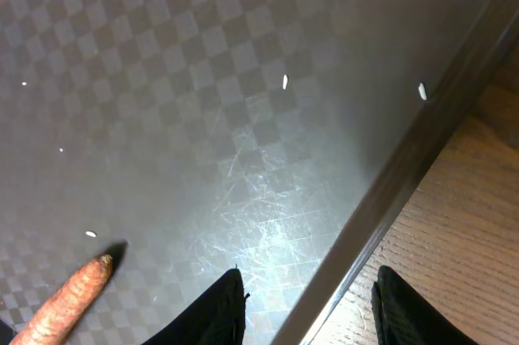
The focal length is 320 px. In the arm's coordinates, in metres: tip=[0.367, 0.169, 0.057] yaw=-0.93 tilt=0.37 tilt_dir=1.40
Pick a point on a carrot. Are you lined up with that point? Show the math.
Carrot: pixel (41, 337)
Where the gripper would land: (339, 227)
Gap right in the picture ≈ -0.190 m
Gap up in the picture ≈ -0.088 m
Picture right, in the arm's axes = (cos(yaw), sin(yaw)) = (cos(-0.93), sin(-0.93)) = (0.598, -0.802)
Picture up, in the arm's axes = (-sin(yaw), cos(yaw)) = (0.802, 0.598)
Move = gap right * picture right + gap up * picture up = -0.190 * (0.598, -0.802) + (-0.088) * (0.802, 0.598) = (-0.184, 0.100) m
Target = tip + move = (0.367, 0.169) + (-0.184, 0.100) = (0.183, 0.269) m
Length of the move = sqrt((-0.184)^2 + 0.100^2) = 0.209 m
Lined up (within 0.02 m)? 0.209 >= 0.02, so no
